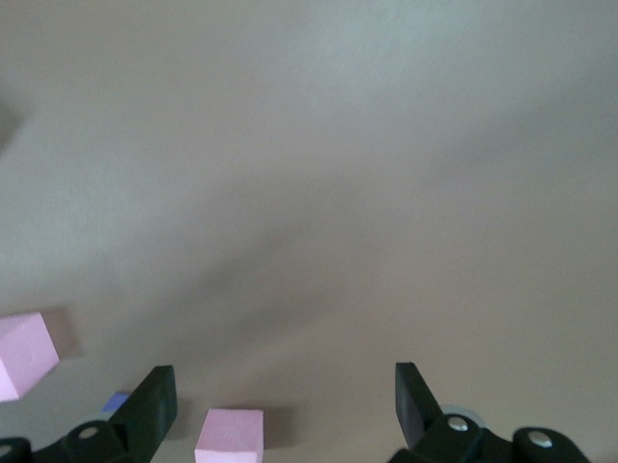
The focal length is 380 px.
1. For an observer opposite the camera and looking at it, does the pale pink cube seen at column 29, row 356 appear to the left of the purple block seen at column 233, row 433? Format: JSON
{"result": "no"}
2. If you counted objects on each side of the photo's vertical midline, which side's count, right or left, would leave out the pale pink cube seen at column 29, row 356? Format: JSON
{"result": "right"}
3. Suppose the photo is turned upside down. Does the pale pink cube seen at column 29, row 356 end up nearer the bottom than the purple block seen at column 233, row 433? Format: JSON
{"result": "yes"}
